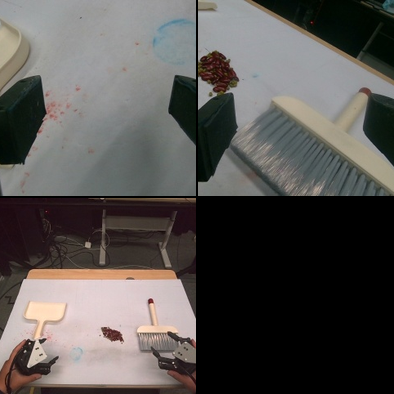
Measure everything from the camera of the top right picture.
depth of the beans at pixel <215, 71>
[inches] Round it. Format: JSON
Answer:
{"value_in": 9}
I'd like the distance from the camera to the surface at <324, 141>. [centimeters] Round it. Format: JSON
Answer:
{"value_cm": 19}
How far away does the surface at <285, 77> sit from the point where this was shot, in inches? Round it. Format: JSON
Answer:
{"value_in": 12}
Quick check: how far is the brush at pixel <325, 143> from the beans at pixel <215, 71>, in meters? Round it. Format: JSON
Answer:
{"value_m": 0.17}
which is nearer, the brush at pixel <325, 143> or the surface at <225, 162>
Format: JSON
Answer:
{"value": "surface at <225, 162>"}
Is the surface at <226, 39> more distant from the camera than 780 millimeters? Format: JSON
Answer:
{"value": false}
